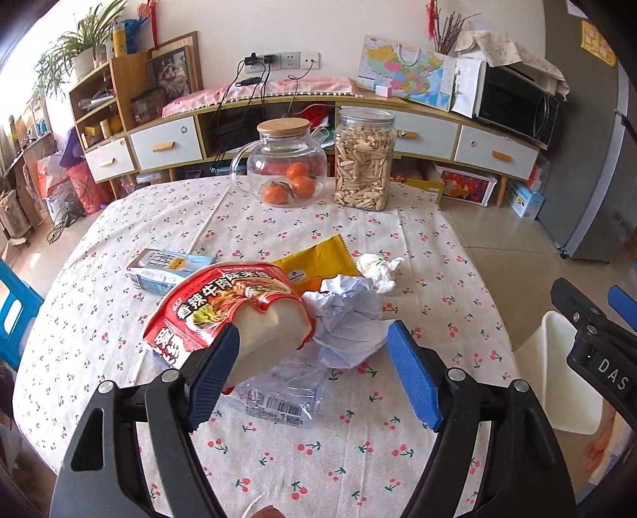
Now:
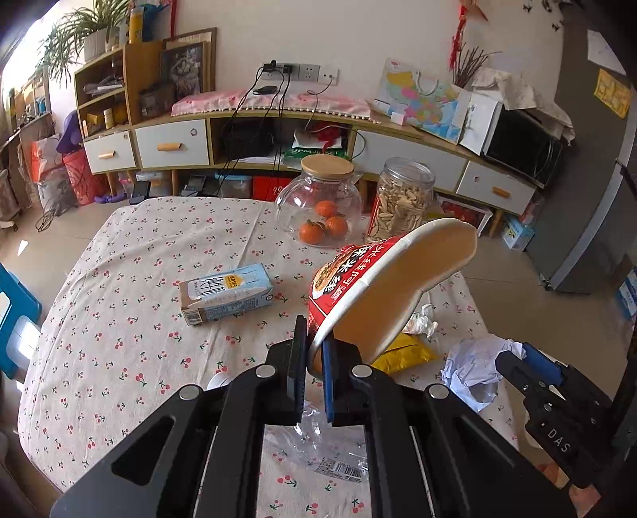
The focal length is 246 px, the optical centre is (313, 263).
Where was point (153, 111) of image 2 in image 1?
[145, 116]
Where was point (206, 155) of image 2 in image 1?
[198, 150]
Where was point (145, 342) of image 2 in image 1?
[114, 305]
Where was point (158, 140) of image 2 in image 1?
[152, 141]
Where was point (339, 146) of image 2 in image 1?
[325, 124]
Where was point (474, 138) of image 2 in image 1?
[464, 102]
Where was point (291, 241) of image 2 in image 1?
[257, 205]
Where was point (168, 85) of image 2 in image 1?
[158, 91]
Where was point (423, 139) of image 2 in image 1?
[408, 107]
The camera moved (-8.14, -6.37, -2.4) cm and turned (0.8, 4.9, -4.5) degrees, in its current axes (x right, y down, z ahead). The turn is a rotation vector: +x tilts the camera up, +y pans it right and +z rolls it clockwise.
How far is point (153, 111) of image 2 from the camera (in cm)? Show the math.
Match in image 1: (145, 116)
Lens distortion: too large to triangulate
Depth by eye ≈ 75.4 cm
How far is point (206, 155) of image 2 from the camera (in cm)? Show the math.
Match in image 1: (198, 150)
Lens distortion: too large to triangulate
Depth by eye ≈ 84.3 cm
